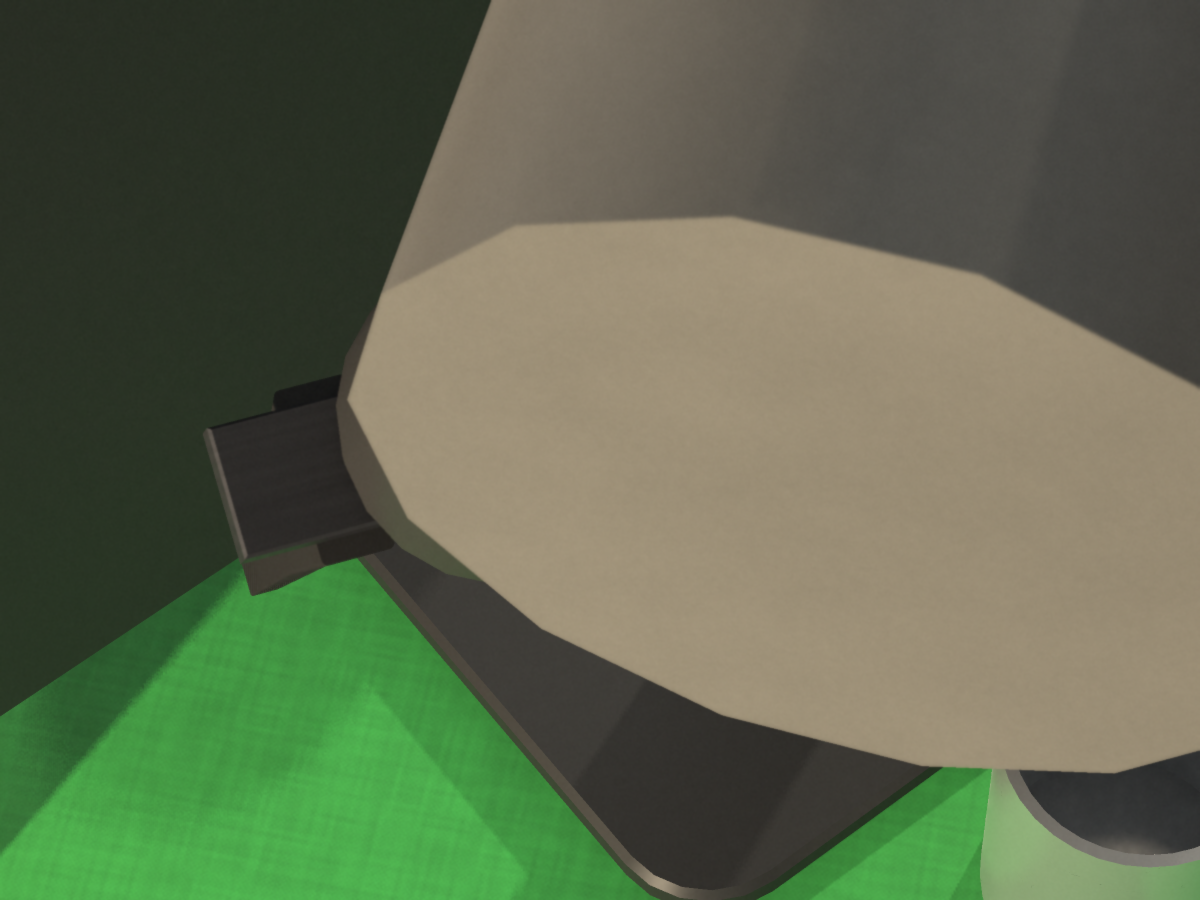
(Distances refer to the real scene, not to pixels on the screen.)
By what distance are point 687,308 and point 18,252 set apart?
363 mm

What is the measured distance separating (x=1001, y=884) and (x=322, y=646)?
0.185 meters

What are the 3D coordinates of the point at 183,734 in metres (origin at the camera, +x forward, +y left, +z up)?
(1.014, 0.104, -0.071)

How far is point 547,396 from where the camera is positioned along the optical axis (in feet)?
1.347

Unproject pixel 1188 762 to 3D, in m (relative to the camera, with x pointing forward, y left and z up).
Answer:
(0.987, -0.143, -0.076)

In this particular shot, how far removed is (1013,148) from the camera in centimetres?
37.6

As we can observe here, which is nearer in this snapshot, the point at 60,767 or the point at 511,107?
the point at 511,107

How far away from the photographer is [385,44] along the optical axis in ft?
2.499

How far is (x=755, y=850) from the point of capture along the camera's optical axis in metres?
0.983

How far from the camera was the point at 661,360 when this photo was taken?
0.398 meters

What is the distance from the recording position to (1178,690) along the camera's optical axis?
42.5 cm

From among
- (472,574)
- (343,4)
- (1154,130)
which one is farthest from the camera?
(343,4)

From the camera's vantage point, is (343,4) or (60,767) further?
(60,767)

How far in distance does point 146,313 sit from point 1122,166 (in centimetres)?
41.8

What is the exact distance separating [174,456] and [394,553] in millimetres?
211

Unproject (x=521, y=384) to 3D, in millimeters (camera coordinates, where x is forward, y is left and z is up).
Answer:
(410, 8, 7)

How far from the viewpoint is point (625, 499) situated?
0.424 metres

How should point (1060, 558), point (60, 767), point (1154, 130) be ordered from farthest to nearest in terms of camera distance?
point (60, 767)
point (1060, 558)
point (1154, 130)

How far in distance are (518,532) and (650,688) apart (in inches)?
22.49

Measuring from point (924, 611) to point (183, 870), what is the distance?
59.2 cm

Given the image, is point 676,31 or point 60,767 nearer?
point 676,31

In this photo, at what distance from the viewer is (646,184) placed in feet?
1.246

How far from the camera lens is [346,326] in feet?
2.716
